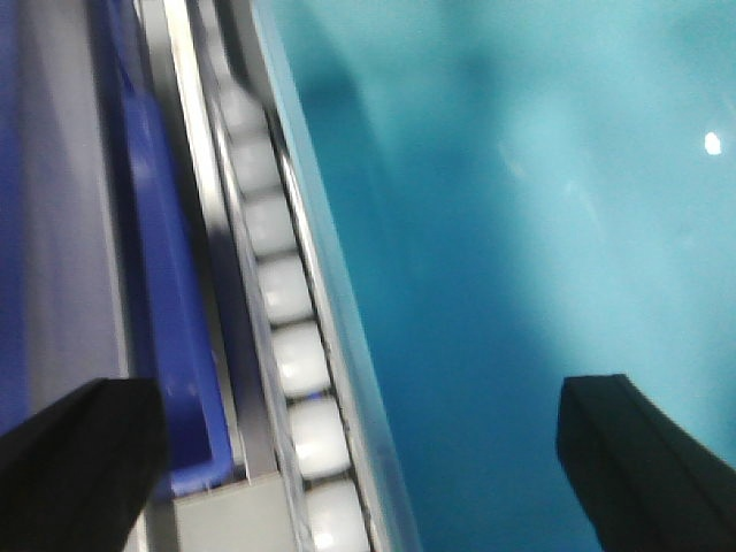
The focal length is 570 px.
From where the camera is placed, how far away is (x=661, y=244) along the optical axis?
25.1 centimetres

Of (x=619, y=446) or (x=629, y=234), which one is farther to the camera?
(x=629, y=234)

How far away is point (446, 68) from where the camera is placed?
0.267 metres

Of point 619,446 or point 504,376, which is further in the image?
point 504,376

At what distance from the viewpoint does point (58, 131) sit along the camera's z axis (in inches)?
10.45

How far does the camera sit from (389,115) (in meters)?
0.265

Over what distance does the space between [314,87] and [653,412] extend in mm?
204

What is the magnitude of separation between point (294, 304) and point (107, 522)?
0.174 metres

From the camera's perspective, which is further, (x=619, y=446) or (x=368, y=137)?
(x=368, y=137)

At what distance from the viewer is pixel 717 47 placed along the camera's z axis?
0.262 m

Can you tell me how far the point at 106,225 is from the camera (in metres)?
0.251

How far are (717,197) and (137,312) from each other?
0.264 m

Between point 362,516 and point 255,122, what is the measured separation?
0.197 metres

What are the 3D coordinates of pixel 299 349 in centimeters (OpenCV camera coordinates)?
(-2.5, 4.5, 25.7)

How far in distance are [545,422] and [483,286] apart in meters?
0.059

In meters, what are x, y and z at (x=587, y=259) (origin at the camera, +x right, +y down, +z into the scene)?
(0.101, 0.004, 0.247)

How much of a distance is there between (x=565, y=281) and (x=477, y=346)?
0.048 metres

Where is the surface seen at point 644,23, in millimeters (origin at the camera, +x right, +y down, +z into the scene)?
(137, -108, 271)

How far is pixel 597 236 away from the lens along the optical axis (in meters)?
0.250

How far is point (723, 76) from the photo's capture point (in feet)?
0.868

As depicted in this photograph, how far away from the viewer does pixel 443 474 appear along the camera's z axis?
0.224m
